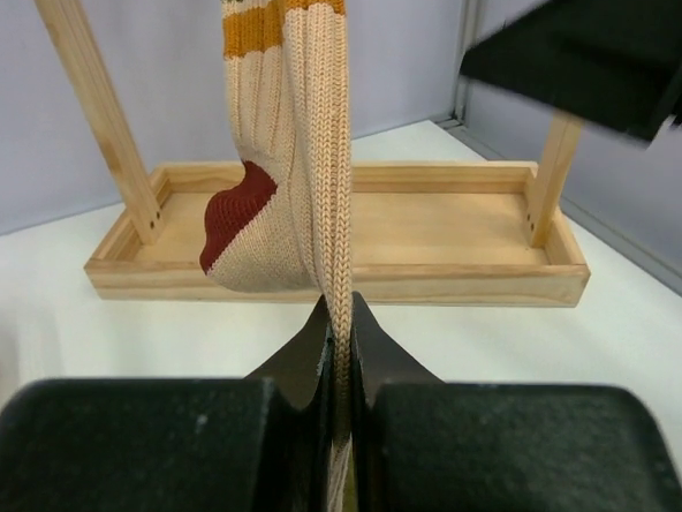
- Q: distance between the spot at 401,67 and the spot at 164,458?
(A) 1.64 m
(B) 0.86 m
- (B)
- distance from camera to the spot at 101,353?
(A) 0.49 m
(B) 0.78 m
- (A)
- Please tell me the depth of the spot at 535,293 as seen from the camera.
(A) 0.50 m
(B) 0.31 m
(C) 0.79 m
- (A)
